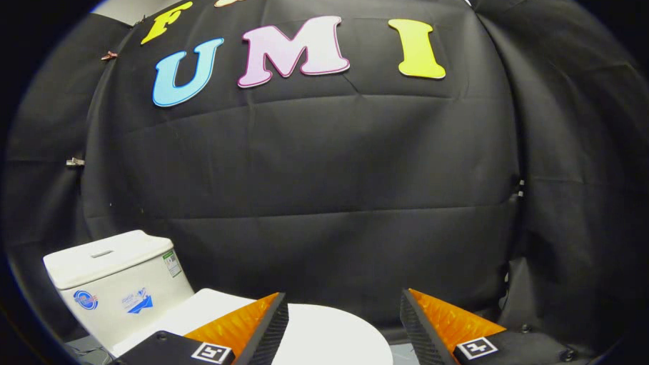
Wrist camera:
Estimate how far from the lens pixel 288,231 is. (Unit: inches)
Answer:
Approximately 26.6 inches.
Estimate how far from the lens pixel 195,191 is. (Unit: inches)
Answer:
Approximately 27.3 inches.
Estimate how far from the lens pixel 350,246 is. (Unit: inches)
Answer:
Approximately 26.2 inches.
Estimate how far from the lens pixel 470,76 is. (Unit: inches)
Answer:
Approximately 24.3 inches.
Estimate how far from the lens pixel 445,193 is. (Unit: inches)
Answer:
Approximately 25.1 inches.
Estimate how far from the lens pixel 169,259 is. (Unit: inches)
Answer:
Approximately 18.4 inches.
